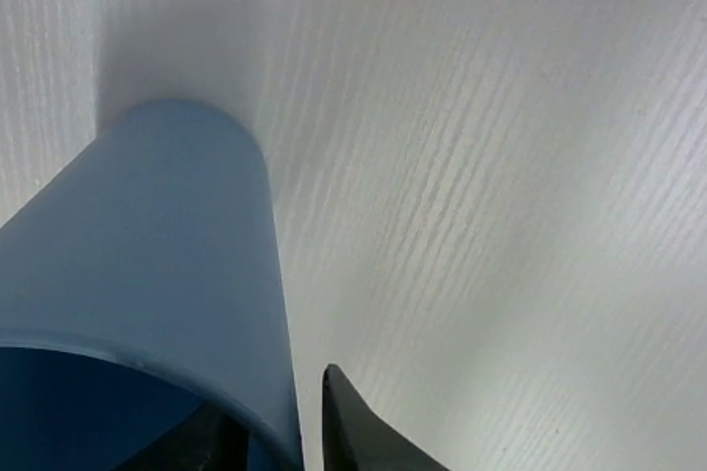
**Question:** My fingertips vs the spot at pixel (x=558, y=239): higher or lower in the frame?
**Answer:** lower

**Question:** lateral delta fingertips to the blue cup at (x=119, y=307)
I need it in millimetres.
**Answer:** 24 mm left

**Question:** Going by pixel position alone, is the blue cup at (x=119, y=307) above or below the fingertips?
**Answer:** above

